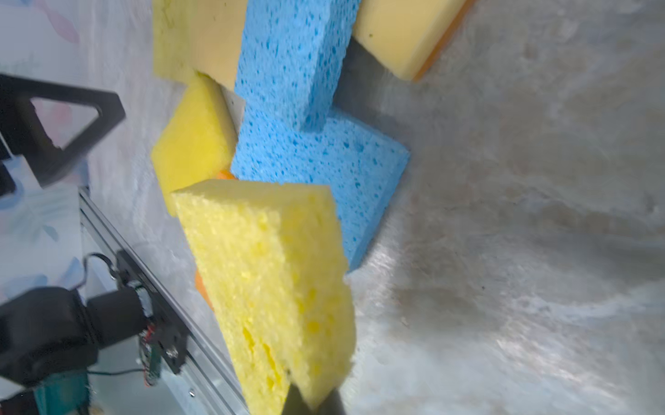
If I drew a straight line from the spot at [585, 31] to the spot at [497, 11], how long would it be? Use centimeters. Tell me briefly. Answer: Best guess: 3.2 cm.
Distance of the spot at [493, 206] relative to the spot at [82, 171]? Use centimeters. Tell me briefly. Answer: Looks like 68.1 cm.
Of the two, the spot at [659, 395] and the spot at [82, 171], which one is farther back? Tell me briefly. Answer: The spot at [82, 171], I'd say.
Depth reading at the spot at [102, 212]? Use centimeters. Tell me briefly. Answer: Somewhere near 49.3 cm.
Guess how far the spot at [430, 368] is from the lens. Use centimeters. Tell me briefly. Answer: Around 17.0 cm.
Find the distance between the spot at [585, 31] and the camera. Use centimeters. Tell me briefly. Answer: Around 11.8 cm.
